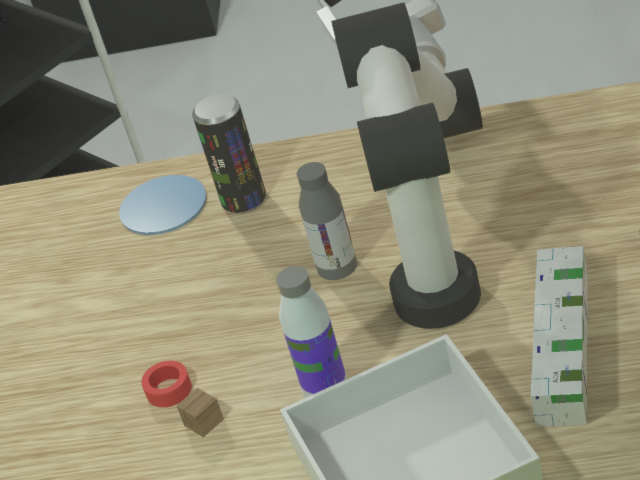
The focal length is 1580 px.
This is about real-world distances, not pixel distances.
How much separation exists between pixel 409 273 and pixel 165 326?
0.910 feet

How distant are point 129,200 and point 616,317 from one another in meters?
0.607

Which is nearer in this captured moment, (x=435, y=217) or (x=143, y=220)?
(x=435, y=217)

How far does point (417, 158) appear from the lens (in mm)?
1451

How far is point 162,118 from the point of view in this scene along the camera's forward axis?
3276mm

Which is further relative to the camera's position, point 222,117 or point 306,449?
point 222,117

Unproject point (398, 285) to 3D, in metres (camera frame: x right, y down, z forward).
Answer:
(0.078, 0.045, 1.582)

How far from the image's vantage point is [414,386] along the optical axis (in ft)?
4.951

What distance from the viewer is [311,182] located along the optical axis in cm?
158.8

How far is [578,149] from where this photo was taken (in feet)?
5.717

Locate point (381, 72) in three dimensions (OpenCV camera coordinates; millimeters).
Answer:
(58, -158, 1497)

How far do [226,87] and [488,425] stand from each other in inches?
76.86

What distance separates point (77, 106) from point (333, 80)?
0.843 m

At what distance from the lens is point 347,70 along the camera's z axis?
1.519m

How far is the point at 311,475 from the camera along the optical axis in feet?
4.729

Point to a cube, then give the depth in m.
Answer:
(200, 412), 1.513 m

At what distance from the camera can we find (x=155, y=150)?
10.476 ft
